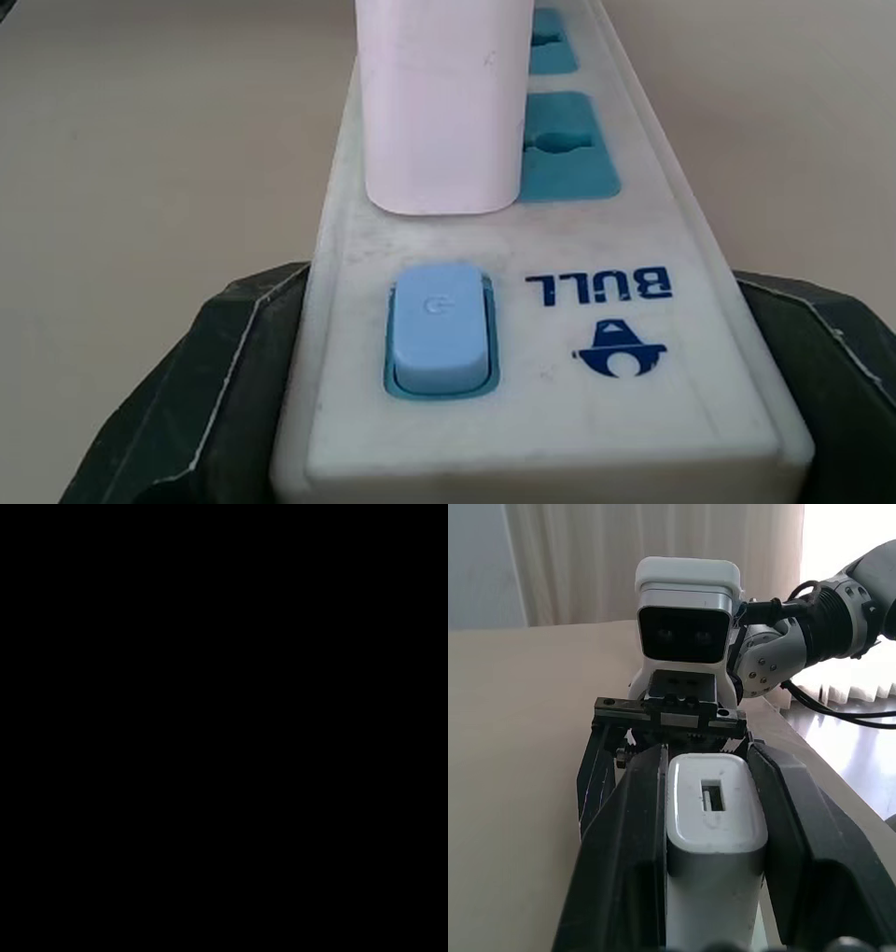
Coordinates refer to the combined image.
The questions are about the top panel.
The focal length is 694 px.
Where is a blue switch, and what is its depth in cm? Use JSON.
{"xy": [436, 326], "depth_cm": 7.7}
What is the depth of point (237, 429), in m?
0.06
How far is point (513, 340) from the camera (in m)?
0.08
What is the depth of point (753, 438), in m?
0.07
